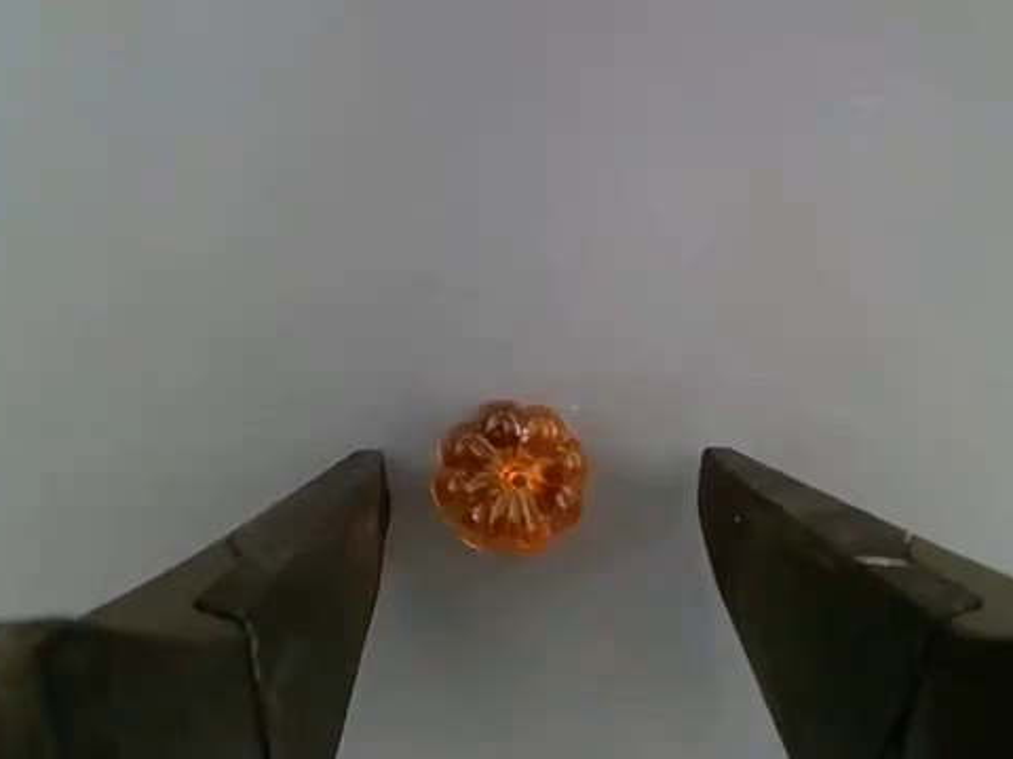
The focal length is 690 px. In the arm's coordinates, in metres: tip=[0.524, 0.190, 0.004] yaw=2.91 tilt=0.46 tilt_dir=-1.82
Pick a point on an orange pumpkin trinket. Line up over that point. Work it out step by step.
Orange pumpkin trinket: pixel (511, 477)
Going straight down, the gripper lands at: (542, 494)
Error right in the image ~ -0.005 m
Error up in the image ~ 0.003 m
Image right, in the arm's axes = (cos(yaw), sin(yaw)) = (cos(2.91), sin(2.91)) = (-0.973, 0.230)
Image up, in the arm's axes = (-sin(yaw), cos(yaw)) = (-0.230, -0.973)
Move = error right * image right + error up * image up = -0.005 * (-0.973, 0.230) + 0.003 * (-0.230, -0.973) = (0.004, -0.004) m
Target = tip + move = (0.524, 0.190) + (0.004, -0.004) = (0.528, 0.186) m
Distance to move = sqrt(0.004**2 + (-0.004)**2) = 0.006 m
Lined up to begin with (within 0.02 m)? 0.006 < 0.02, so yes
